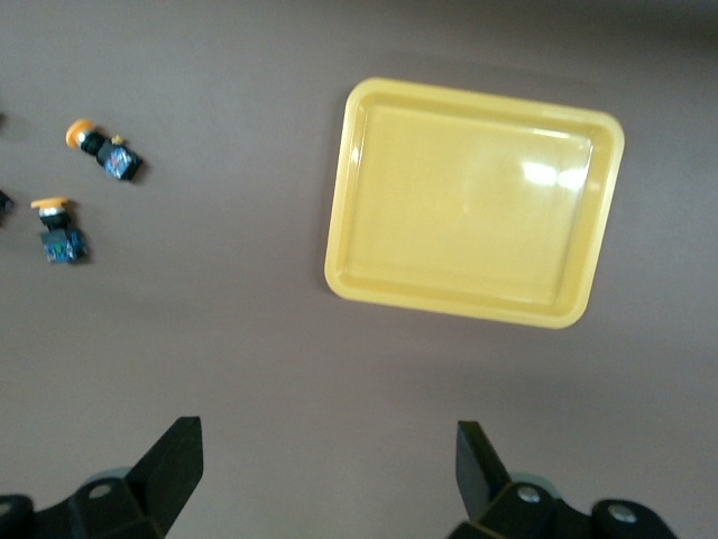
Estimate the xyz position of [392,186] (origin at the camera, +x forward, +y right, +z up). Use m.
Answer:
(0.550, 0.038, 0.107)

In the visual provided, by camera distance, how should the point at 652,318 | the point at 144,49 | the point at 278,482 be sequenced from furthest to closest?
the point at 278,482 → the point at 652,318 → the point at 144,49

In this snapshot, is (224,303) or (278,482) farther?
(278,482)

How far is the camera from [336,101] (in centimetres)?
53.5

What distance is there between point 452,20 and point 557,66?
0.453 feet

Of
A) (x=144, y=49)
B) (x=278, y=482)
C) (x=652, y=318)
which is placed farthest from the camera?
(x=278, y=482)

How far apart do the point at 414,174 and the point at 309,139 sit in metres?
0.14

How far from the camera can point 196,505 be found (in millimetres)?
633

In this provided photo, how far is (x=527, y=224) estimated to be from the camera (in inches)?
21.82

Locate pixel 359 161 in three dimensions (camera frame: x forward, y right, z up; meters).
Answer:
(0.544, -0.003, 0.138)

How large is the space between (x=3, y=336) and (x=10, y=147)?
25.6 cm

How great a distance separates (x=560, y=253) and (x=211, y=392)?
0.51 metres

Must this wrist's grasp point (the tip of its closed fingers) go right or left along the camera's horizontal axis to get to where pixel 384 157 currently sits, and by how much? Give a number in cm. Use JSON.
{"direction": "right", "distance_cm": 3.9}

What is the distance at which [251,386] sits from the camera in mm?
599

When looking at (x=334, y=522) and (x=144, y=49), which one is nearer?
(x=144, y=49)

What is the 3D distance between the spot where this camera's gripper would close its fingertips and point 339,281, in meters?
0.38

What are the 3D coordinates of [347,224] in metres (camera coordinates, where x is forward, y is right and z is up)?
(0.549, -0.018, 0.060)

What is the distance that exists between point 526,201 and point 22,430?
76.8cm

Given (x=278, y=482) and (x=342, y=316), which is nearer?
(x=342, y=316)

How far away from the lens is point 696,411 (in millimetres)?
592

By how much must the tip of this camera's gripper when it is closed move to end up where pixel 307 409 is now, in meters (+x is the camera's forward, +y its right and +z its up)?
(0.439, -0.064, -0.132)

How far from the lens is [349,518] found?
0.63 metres

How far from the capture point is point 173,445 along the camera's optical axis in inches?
5.05

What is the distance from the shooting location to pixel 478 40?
519mm

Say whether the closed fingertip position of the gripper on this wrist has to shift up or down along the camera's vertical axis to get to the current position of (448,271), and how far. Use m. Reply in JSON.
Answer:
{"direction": "up", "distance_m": 0.060}

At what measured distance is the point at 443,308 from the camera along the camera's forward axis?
55.4 centimetres

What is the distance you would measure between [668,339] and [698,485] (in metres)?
0.23
